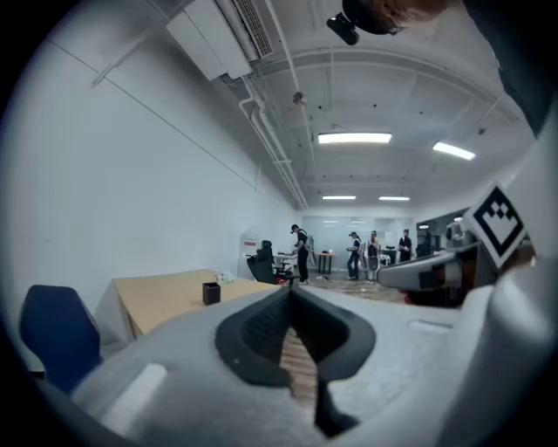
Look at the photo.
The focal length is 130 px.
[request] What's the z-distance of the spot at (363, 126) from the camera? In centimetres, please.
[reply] 218.6 cm.
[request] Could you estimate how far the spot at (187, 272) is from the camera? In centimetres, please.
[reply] 114.1 cm.
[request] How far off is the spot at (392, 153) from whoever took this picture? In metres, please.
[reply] 2.810 m.
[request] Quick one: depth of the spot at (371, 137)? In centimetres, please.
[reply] 167.1 cm.
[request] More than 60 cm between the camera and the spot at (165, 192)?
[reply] Yep.
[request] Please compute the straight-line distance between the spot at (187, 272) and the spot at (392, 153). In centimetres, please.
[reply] 503.9 cm.
